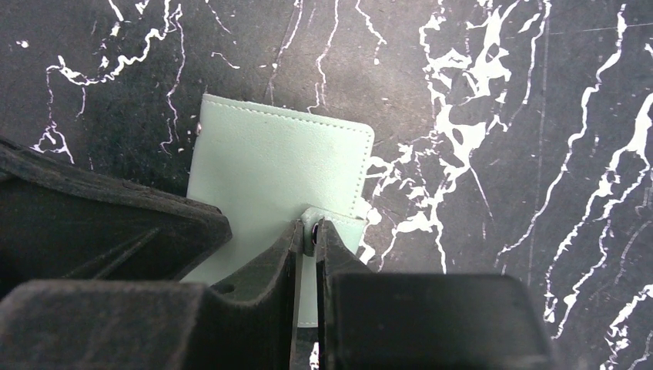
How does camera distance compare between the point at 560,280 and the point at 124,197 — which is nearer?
the point at 124,197

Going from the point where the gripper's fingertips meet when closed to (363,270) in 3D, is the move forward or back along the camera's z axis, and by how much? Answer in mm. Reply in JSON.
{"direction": "back", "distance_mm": 62}

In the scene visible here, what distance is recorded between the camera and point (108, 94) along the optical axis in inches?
5.86

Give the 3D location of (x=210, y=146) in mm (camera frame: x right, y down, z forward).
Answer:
(-53, -19, 151)

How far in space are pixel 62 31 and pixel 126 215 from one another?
96mm

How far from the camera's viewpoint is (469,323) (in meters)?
0.031

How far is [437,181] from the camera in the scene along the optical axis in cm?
17.4

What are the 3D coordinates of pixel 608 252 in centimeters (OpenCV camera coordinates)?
(16.6, 3.8, 19.5)

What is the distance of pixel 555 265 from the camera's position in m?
0.193

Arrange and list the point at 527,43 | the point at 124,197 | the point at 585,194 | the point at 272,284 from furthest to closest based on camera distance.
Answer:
1. the point at 585,194
2. the point at 527,43
3. the point at 124,197
4. the point at 272,284

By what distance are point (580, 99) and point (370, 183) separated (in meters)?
0.119

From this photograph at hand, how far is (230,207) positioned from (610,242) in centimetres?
21.6

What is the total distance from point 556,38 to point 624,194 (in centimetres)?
9.9

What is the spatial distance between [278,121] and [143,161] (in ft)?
0.221

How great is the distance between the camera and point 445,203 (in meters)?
0.177

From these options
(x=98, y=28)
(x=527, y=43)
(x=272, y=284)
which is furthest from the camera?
(x=527, y=43)

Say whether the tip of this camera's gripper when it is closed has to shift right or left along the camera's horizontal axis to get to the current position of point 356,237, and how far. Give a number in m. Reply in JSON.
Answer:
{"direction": "right", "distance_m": 0.023}

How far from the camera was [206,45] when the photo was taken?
0.149 metres

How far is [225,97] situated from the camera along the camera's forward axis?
154mm

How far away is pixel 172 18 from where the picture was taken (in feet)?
0.476

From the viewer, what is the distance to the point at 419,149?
0.556ft

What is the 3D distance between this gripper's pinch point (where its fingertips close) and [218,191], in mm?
46

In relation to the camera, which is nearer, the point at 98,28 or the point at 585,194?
the point at 98,28

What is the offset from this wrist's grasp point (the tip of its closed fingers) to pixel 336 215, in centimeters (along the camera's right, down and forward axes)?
(1.2, -0.5, 1.1)

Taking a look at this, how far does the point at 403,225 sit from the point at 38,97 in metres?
0.182

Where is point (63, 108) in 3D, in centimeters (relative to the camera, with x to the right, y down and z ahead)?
(-11.8, -3.6, 14.8)
